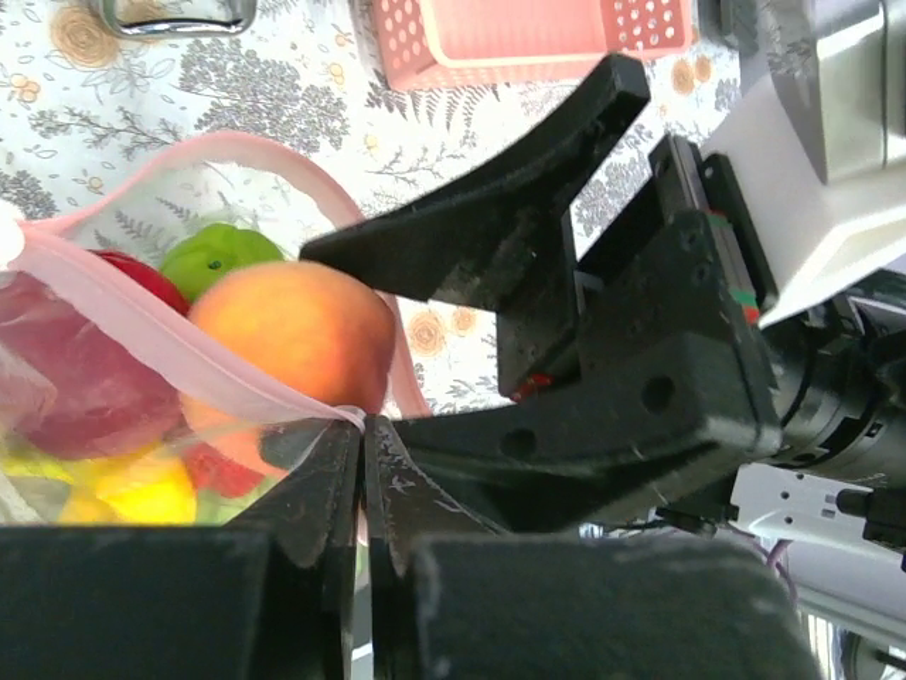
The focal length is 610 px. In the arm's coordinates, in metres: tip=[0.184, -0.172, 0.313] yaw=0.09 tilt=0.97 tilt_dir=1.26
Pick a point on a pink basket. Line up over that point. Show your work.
Pink basket: at (445, 63)
Where the gripper would land: (312, 410)
Gap right in the picture ≈ 0.183 m
Gap up in the picture ≈ 0.215 m
Picture right, in the arm's axes = (cos(yaw), sin(yaw)) = (cos(0.09), sin(0.09)) = (0.996, 0.090)
Picture up, in the arm's axes = (-sin(yaw), cos(yaw)) = (-0.090, 0.996)
Move = gap right · picture right + gap up · picture up = 0.183 · (0.996, 0.090) + 0.215 · (-0.090, 0.996) = (0.163, 0.231) m
Target = tip + move = (0.184, -0.172) + (0.163, 0.231) = (0.347, 0.059) m
Distance to move = √(0.163² + 0.231²) = 0.283 m
Already lined up (within 0.02 m)? 0.283 ≥ 0.02, so no
